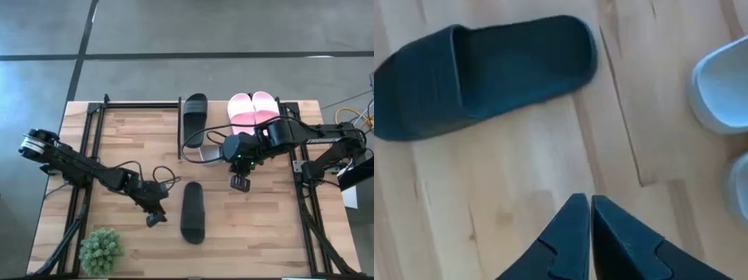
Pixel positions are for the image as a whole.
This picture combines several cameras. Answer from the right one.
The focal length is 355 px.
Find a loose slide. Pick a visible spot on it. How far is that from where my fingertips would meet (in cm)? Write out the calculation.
Where the fingertips would meet: at (597, 210), depth ≈ 10.9 cm
Loose slide: at (478, 72), depth ≈ 34.3 cm
Ahead = object depth − fingertip depth = 34.3 − 10.9 = 23.4 cm
Right of the fingertips ≈ -9.3 cm
Down from the fingertips ≈ -9.4 cm
Straight-line distance = √(ahead² + right² + down²) = √(23.4² + (-9.3)² + (-9.4)²) = 26.9 cm
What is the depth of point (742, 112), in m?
0.314
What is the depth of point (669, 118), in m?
0.350
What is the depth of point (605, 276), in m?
0.088
